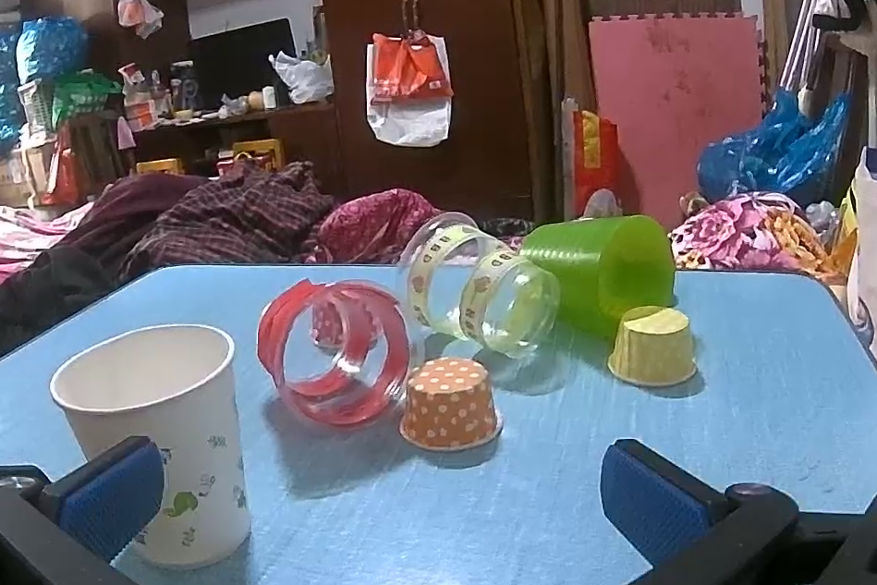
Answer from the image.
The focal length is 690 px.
Putting the yellow cup at <651, 346> and the orange dotted cup at <449, 403> in a lunchbox without changing their sideways order in the image, on which side does the orange dotted cup at <449, 403> end up: right or left? left
In a vertically flipped version of this photo, is the green cup at <604, 273> on the left or right? right
Printing this photo line by line beginning at the top, would the orange dotted cup at <449, 403> start printing later than the green cup at <604, 273>? yes
For someone opposite the camera, to bring the yellow cup at <651, 346> closer to the orange dotted cup at <449, 403>, should I say move it to your right or left? right
